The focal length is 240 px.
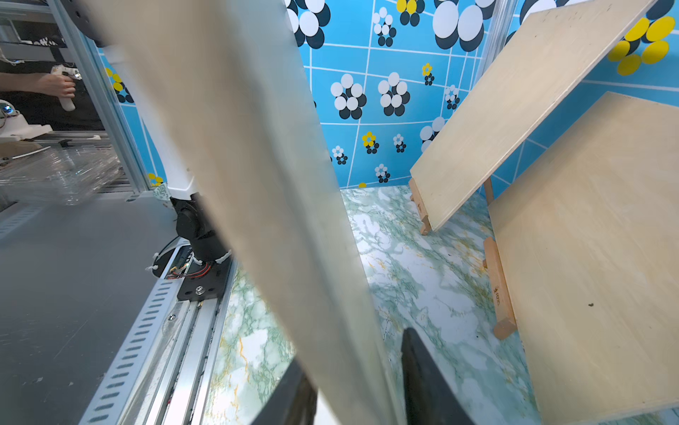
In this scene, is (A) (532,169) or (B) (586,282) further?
(A) (532,169)

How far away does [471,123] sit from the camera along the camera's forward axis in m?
0.565

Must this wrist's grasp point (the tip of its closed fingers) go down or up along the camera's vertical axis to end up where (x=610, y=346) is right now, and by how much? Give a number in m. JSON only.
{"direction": "down", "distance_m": 0.078}

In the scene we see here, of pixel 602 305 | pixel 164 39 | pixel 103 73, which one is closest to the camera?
pixel 164 39

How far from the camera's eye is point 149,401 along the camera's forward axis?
0.918 feet

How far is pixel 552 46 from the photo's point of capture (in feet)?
1.464

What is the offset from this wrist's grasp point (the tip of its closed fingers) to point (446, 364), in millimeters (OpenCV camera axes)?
(135, 162, 252)

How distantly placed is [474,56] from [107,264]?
987 millimetres

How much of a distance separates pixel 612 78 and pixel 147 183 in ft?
3.566

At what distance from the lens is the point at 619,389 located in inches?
8.41

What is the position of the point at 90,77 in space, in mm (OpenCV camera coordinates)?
(-551, -254, 497)

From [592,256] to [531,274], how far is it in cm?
8.3

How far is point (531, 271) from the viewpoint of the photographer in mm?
375

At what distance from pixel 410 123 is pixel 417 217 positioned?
283 millimetres

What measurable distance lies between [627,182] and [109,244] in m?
0.874

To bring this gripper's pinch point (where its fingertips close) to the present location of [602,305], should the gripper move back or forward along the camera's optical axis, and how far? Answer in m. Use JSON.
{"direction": "forward", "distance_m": 0.166}

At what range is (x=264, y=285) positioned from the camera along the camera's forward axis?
0.038 metres

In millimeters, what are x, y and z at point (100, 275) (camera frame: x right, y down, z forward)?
(-440, 110, 414)

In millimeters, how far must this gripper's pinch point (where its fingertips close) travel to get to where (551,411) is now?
297

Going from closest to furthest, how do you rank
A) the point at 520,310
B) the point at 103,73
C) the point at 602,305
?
the point at 602,305 < the point at 520,310 < the point at 103,73

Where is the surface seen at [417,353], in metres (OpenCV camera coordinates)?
(0.022, 0.046, 0.081)

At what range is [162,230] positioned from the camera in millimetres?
519

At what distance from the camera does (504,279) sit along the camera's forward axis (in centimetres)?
41.8

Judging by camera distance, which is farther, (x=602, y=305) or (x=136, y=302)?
(x=136, y=302)

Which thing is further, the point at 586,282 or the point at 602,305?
the point at 586,282

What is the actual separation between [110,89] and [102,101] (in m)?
0.031

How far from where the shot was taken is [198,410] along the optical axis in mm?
277
